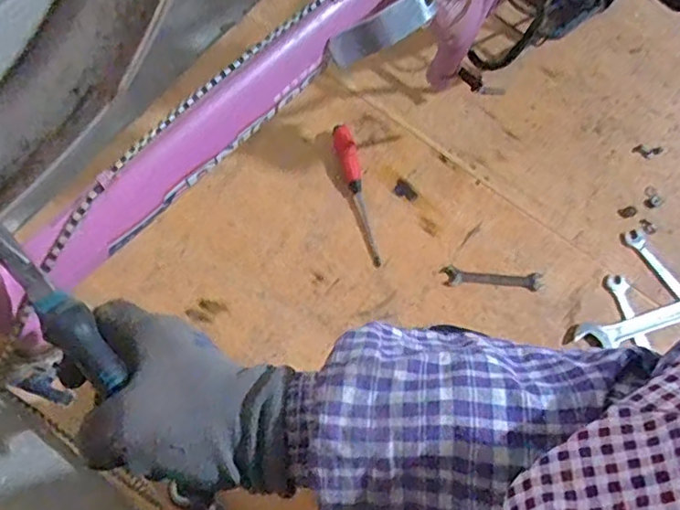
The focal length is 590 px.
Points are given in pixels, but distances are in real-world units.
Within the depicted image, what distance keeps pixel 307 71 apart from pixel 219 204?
0.500m

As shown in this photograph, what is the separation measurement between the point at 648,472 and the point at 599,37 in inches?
37.99

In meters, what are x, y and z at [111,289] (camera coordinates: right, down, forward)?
(-0.336, 0.050, 0.859)

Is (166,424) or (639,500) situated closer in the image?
(639,500)

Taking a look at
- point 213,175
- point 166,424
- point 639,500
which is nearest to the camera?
point 639,500

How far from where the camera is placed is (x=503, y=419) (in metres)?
0.255

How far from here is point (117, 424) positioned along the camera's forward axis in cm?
26.6

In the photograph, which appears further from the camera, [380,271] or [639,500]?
[380,271]

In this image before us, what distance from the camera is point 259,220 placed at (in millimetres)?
884

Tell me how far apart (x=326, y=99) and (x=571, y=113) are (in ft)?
1.306

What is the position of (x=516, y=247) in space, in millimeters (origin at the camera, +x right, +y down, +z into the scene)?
(267, -12, 884)

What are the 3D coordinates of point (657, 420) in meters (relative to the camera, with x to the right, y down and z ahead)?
(0.119, 0.062, 0.219)

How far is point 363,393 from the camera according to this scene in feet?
0.879

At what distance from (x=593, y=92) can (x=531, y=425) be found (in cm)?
85.4

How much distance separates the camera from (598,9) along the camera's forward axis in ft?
3.234

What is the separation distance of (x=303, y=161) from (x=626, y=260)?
50.6cm

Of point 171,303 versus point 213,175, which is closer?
point 171,303

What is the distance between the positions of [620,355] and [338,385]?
5.29 inches

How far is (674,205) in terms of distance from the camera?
0.916 metres

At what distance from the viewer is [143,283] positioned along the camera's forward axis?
0.831 m

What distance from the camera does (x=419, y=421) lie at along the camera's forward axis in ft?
0.841

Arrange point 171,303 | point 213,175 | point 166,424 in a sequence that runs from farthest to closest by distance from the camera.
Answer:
point 213,175 > point 171,303 > point 166,424

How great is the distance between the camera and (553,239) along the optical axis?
888 mm
